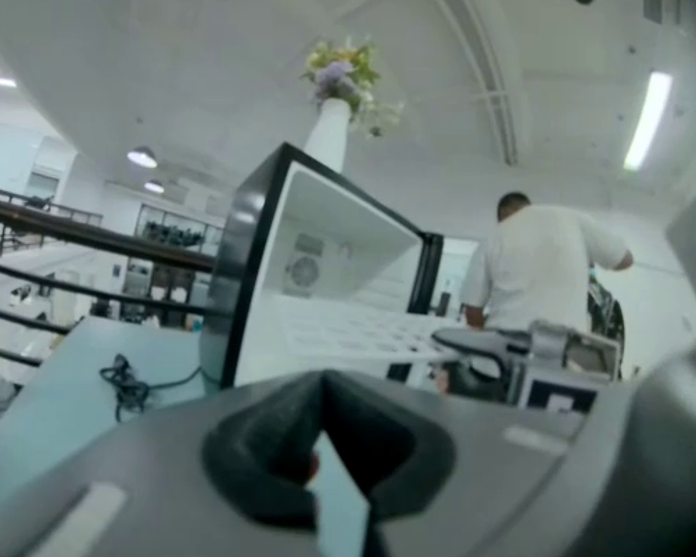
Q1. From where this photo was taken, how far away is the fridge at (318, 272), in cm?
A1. 55.7 cm.

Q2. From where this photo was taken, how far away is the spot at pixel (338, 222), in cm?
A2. 46.1 cm.

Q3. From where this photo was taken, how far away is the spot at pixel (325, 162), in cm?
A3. 38.8 cm.

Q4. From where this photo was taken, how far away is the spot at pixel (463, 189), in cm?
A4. 307.1 cm.

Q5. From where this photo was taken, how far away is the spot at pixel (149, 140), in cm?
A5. 247.9 cm.

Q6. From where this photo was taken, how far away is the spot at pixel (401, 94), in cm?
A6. 215.1 cm.

